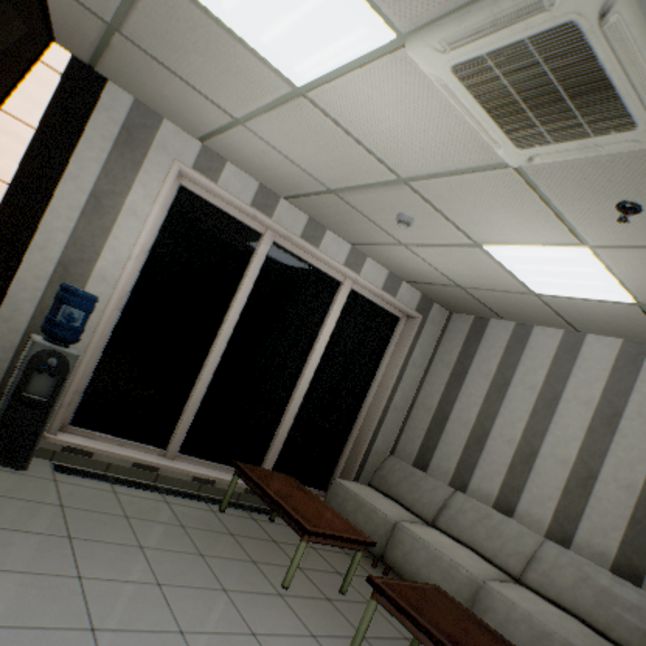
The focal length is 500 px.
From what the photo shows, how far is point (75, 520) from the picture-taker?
11.9 ft

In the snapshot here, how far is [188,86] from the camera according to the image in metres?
3.95

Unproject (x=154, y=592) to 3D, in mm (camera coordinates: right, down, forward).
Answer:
(-1068, 1727, 3089)

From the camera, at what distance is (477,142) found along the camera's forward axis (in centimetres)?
295

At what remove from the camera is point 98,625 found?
257cm

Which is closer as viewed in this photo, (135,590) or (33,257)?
(135,590)

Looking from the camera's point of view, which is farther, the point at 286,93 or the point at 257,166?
the point at 257,166

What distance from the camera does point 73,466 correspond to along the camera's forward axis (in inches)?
184

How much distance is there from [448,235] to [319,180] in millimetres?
1258

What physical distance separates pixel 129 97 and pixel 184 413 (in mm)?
3055

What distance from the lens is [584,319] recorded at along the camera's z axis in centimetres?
493

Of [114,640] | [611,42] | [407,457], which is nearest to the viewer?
[611,42]

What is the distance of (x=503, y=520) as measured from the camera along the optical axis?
200 inches

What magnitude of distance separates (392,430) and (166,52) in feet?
16.7

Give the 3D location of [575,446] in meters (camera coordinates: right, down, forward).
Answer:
(2.62, 1.29, 4.92)

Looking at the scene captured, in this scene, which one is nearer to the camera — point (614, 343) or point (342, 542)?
point (342, 542)

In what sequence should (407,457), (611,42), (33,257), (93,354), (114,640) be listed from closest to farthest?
(611,42), (114,640), (33,257), (93,354), (407,457)

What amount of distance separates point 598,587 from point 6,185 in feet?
19.8

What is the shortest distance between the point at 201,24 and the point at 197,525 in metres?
3.87

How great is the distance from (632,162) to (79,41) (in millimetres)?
3948

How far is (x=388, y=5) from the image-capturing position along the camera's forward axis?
7.56ft

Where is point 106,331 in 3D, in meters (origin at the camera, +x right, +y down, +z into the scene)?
(-2.06, 0.11, 4.89)

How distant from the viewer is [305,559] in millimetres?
4670
